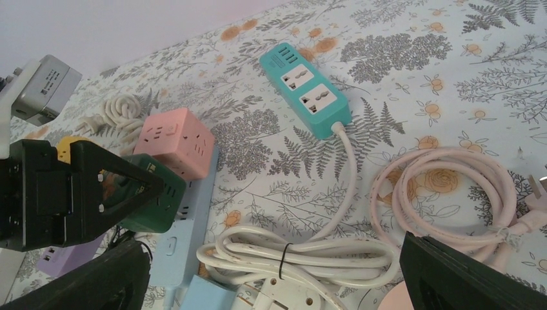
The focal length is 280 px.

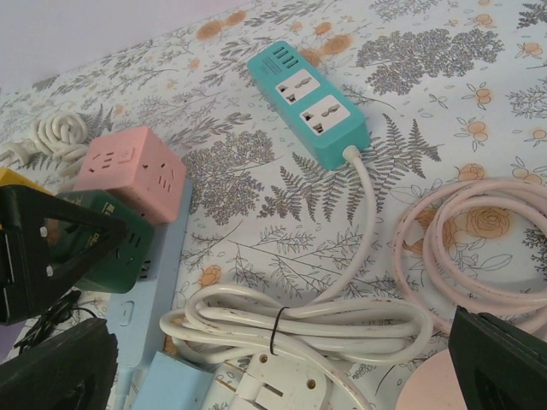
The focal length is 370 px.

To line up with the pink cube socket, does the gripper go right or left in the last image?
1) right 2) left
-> 2) left
